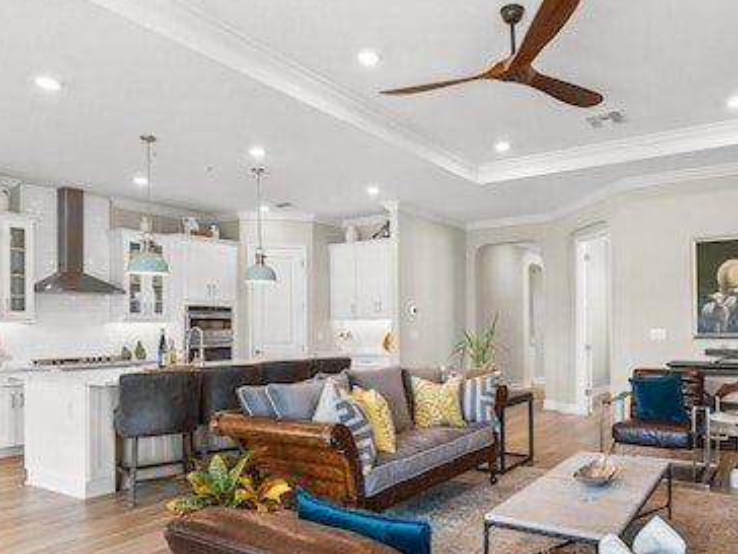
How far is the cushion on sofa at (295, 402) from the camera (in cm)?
351.4
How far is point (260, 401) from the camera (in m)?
3.525
